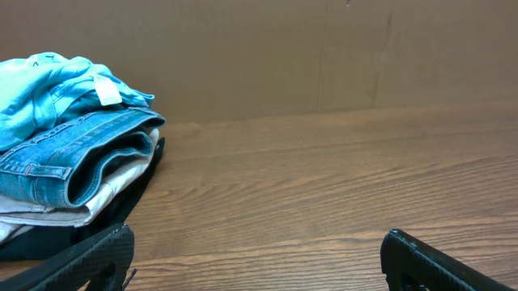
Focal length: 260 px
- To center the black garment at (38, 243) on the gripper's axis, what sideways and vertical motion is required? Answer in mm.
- The gripper should go 240 mm left and 148 mm down.
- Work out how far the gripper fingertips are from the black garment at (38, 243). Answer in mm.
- Something like 313 mm.
